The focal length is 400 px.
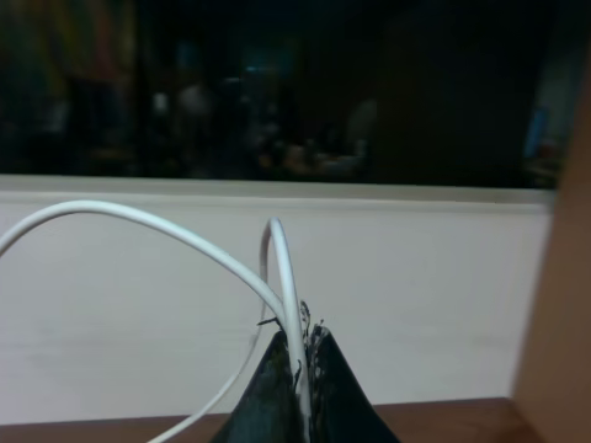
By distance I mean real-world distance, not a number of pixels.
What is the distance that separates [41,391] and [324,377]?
0.693 metres

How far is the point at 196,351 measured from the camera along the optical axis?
615 mm

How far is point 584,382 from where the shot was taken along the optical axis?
569 millimetres

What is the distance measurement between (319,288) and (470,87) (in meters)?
0.395

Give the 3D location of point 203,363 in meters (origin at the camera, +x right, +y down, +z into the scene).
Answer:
(-0.143, 0.222, 0.623)

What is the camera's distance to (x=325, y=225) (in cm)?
58.5

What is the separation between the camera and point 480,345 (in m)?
0.688

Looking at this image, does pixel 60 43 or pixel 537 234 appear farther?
pixel 537 234

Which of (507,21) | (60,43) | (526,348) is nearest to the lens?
(60,43)

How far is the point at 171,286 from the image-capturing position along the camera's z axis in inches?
22.74

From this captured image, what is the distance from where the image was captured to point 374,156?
25.37 inches

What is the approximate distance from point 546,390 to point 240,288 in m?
0.516

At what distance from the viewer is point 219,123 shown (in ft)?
2.021

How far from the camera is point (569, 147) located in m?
0.586

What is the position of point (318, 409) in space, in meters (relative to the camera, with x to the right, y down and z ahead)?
(0.004, 0.030, 0.065)

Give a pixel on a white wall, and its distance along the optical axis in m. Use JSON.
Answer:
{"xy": [421, 283], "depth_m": 0.636}

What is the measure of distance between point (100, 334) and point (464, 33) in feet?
2.326

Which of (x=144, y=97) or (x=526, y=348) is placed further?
(x=526, y=348)
